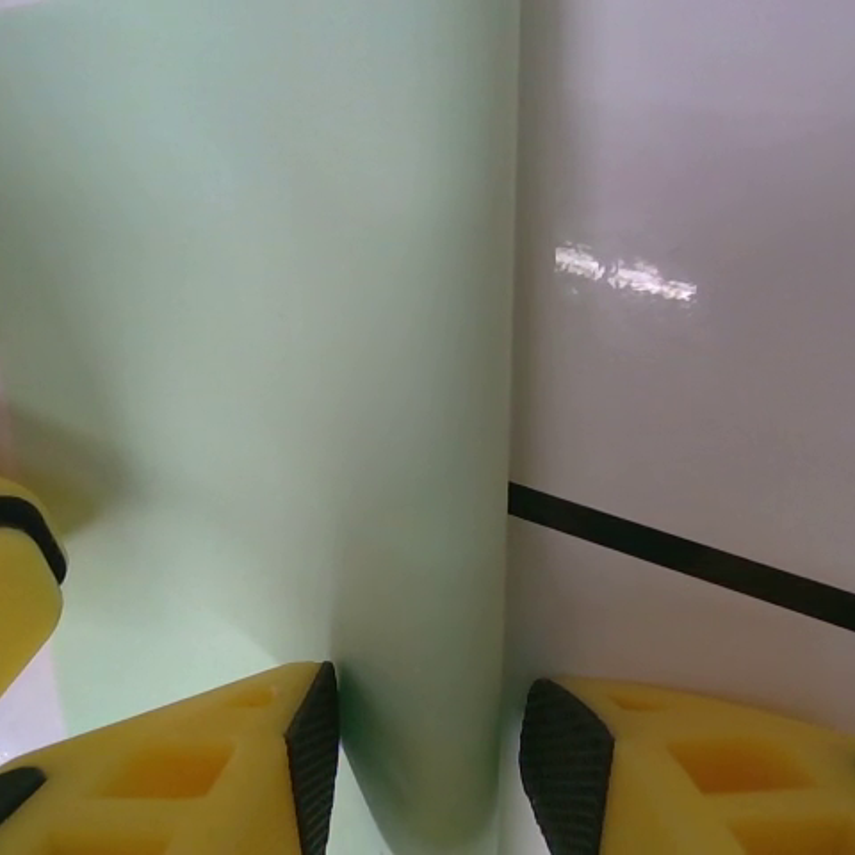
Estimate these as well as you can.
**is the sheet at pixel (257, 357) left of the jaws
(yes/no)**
yes

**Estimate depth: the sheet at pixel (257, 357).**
8.7 centimeters

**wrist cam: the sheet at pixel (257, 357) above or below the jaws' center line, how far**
up 4.2 centimeters

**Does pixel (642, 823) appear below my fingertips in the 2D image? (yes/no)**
yes

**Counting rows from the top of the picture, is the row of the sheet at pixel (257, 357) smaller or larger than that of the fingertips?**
smaller

